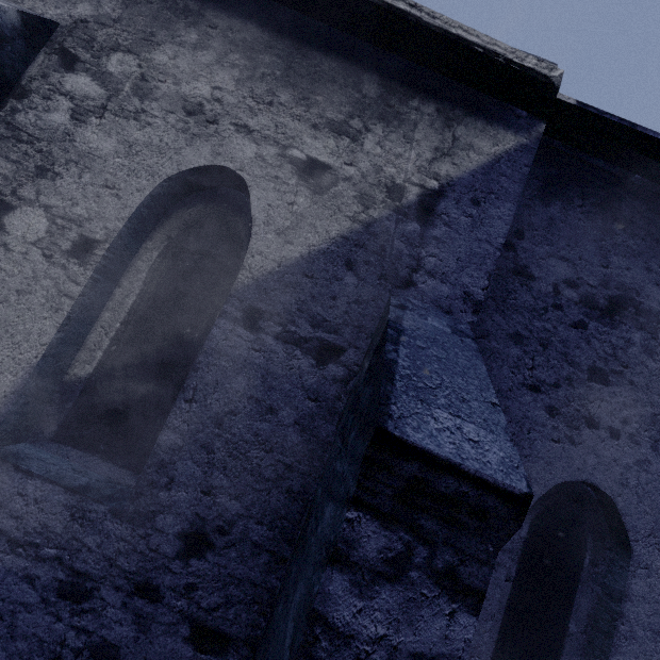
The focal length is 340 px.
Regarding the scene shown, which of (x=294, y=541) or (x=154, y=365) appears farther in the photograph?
(x=154, y=365)

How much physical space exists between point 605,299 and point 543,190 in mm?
1243

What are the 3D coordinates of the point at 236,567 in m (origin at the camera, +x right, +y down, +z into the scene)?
(-0.65, 1.65, 2.35)

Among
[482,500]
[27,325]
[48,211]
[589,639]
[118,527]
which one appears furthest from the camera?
[589,639]

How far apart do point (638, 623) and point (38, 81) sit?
6.79 metres

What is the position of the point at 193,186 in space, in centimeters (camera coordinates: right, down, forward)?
(-124, -130, 309)

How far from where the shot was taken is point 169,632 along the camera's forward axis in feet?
7.39

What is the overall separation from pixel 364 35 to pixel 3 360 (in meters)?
4.06

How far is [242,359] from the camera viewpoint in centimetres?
261

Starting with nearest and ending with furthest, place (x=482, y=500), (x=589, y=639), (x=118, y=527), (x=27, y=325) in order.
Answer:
(x=482, y=500) → (x=118, y=527) → (x=27, y=325) → (x=589, y=639)

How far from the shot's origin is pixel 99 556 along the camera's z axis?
2.30 m

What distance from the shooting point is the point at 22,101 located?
2855 mm

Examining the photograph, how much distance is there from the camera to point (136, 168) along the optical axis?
2.82 m

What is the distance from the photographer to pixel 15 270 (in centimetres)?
260

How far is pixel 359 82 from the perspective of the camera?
10.3 ft

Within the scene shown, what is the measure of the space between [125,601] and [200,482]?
0.87m

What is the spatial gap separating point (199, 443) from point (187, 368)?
71 centimetres

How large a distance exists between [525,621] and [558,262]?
3254 mm

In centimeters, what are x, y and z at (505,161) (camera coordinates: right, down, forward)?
(158, -153, 310)

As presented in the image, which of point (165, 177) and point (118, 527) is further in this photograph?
point (165, 177)

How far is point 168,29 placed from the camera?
3086 mm

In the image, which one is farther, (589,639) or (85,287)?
(589,639)

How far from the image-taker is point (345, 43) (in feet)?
10.5
